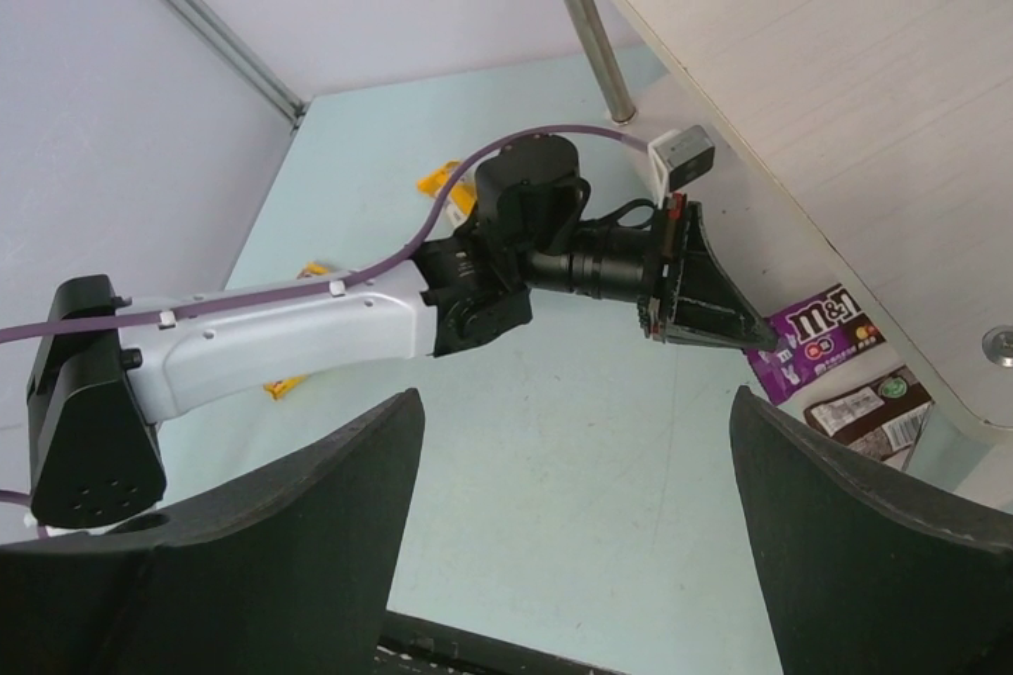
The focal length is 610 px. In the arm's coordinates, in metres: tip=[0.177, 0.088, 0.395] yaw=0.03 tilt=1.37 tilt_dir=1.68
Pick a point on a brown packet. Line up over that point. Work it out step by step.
Brown packet: at (871, 418)
Going straight down, the gripper lands at: (750, 566)
Gap right in the picture ≈ 0.101 m
Gap up in the picture ≈ 0.084 m
Picture right, in the arm's axes = (cos(yaw), sin(yaw)) = (cos(0.03), sin(0.03)) = (1.000, 0.030)
Picture up, in the arm's axes = (-sin(yaw), cos(yaw)) = (-0.030, 1.000)
Move = gap right × picture right + gap up × picture up = 0.101 × (1.000, 0.030) + 0.084 × (-0.030, 1.000) = (0.098, 0.087) m
Goal = tip + move = (0.177, 0.088) + (0.098, 0.087) = (0.275, 0.175) m
Distance to move = √(0.098² + 0.087²) = 0.131 m
Lined up to begin with (within 0.02 m)? 0.131 ≥ 0.02, so no
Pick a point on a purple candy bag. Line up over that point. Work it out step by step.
Purple candy bag: at (826, 331)
Going straight down, the gripper lands at: (750, 566)
Gap right in the picture ≈ 0.083 m
Gap up in the picture ≈ 0.152 m
Picture right, in the arm's axes = (cos(yaw), sin(yaw)) = (cos(0.03), sin(0.03)) = (1.000, 0.030)
Picture up, in the arm's axes = (-sin(yaw), cos(yaw)) = (-0.030, 1.000)
Move = gap right × picture right + gap up × picture up = 0.083 × (1.000, 0.030) + 0.152 × (-0.030, 1.000) = (0.078, 0.154) m
Goal = tip + move = (0.177, 0.088) + (0.078, 0.154) = (0.255, 0.242) m
Distance to move = √(0.078² + 0.154²) = 0.173 m
Lined up to begin with (within 0.02 m)? 0.173 ≥ 0.02, so no
